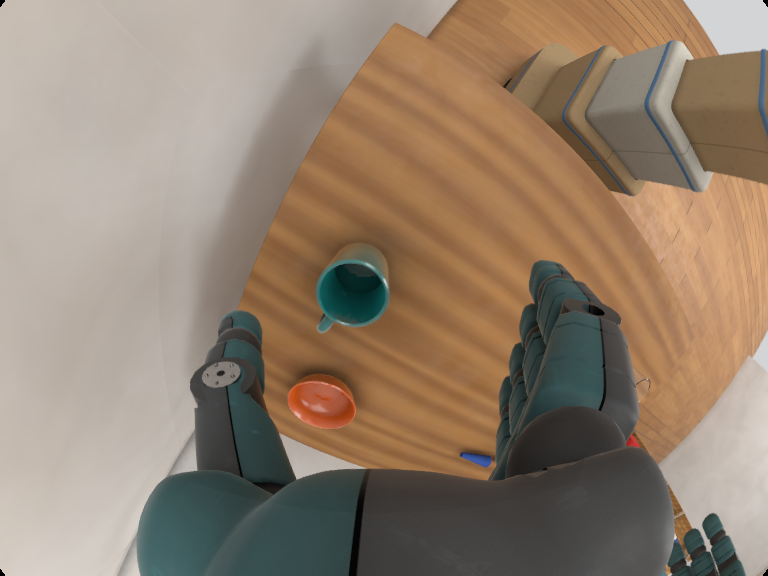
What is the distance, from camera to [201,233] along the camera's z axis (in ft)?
1.07

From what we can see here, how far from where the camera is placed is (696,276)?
1.10 metres

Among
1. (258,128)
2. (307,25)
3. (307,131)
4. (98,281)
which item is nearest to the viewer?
(98,281)

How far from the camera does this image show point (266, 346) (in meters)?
0.39

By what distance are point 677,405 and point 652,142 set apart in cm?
309.2

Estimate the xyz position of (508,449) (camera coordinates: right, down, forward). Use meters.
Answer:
(0.037, 0.048, 0.071)

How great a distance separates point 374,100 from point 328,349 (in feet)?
1.04

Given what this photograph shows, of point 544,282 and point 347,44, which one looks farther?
point 347,44

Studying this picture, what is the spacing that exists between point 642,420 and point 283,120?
3.14 m

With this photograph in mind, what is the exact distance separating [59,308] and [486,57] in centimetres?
131.0

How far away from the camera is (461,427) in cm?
44.5

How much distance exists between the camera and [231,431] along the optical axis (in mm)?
78

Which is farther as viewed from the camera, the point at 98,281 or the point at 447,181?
the point at 447,181

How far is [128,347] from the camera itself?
24.5 centimetres

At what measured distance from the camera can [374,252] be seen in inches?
11.87

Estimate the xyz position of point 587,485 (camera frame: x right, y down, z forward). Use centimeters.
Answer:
(2.8, 2.7, 2.6)

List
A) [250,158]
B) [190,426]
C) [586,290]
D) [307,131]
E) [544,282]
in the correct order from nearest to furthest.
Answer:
[586,290]
[544,282]
[250,158]
[307,131]
[190,426]

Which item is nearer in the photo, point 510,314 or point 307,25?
point 307,25

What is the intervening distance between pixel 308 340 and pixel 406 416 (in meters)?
0.20

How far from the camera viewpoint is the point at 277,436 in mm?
91

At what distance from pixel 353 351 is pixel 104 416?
0.37 metres

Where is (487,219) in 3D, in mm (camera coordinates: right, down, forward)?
(119, -79, 310)

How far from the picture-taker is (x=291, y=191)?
0.995 feet
